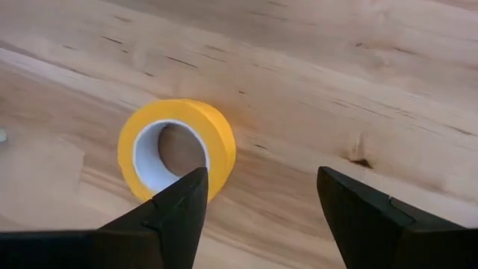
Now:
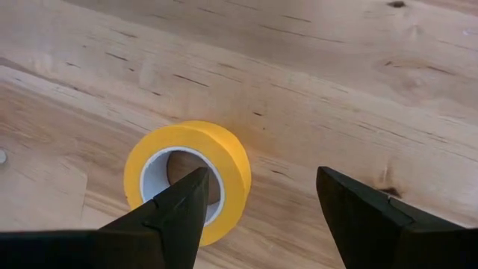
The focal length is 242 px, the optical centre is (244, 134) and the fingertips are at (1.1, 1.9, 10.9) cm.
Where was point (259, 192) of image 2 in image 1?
[242, 164]
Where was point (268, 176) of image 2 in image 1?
[251, 150]
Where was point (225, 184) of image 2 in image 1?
[209, 153]
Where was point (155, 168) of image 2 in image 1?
[147, 142]
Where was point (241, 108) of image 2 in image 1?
[227, 87]
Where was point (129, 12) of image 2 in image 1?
out of view
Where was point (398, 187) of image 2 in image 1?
[370, 159]
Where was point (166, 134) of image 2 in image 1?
[158, 108]
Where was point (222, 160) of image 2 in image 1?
[208, 133]
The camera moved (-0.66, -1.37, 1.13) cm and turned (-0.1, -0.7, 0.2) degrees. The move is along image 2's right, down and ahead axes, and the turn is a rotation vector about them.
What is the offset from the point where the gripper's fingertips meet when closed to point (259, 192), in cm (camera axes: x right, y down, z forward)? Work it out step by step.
In image 1: (242, 164)
Lens distortion: small
With the camera's turn undone = (242, 164) rotated by (0.1, 0.7, -0.2) degrees = (245, 164)
Disparity in y = 164 - 192 = -28 px
Pixels from centre = 164 - 134 = 30 px
Depth = (focal length * move down - pixels from centre * move ahead) / disparity = (242 * (-1.37) - 30 * 1.13) / (-28) = (-331.54 - 33.9) / (-28) = -365.44 / (-28) = 13.1 cm
Right of the camera = (x - centre x) * depth / focal length = (259 - 244) * 13.1 / 242 = 0.8 cm
Down from the camera = (y - centre y) * depth / focal length = (192 - 134) * 13.1 / 242 = 3.1 cm
Offset = (right, down, depth) - fingertips = (0.8, 3.1, 13.1) - (1.1, 1.9, 10.9) = (-0.3, 1.2, 2.2) cm
Between the fingers? no
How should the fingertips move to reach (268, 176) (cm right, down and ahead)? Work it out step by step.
In image 1: (251, 150)
Lens distortion: small
With the camera's turn undone = (251, 150) rotated by (0.1, 0.7, -0.2) degrees = (254, 150)
Disparity in y = 150 - 176 = -26 px
Pixels from centre = 150 - 134 = 16 px
Depth = (focal length * move down - pixels from centre * move ahead) / disparity = (242 * (-1.37) - 16 * 1.13) / (-26) = (-331.54 - 18.08) / (-26) = -349.62 / (-26) = 13.4 cm
Right of the camera = (x - centre x) * depth / focal length = (268 - 244) * 13.4 / 242 = 1.3 cm
Down from the camera = (y - centre y) * depth / focal length = (176 - 134) * 13.4 / 242 = 2.3 cm
Offset = (right, down, depth) - fingertips = (1.3, 2.3, 13.4) - (1.1, 1.9, 10.9) = (0.2, 0.4, 2.5) cm
Between the fingers? no
